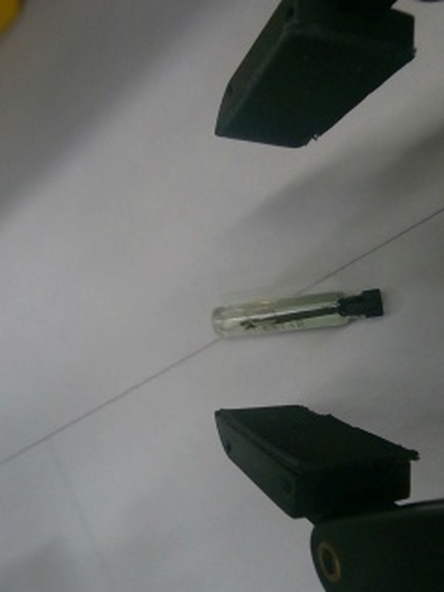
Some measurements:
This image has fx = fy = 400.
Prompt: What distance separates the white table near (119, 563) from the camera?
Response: 6.0 inches

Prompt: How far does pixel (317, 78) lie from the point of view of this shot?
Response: 3.0 inches

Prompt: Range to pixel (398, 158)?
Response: 4.8 inches

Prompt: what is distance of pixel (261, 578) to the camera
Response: 5.2 inches

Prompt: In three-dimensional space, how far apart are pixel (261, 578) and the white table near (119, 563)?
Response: 2.3 inches

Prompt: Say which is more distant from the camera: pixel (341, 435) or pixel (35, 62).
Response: pixel (35, 62)

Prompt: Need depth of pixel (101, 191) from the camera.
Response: 6.2 inches

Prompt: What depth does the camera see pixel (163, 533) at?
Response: 5.8 inches

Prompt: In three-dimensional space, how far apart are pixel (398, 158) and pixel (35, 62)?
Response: 5.9 inches

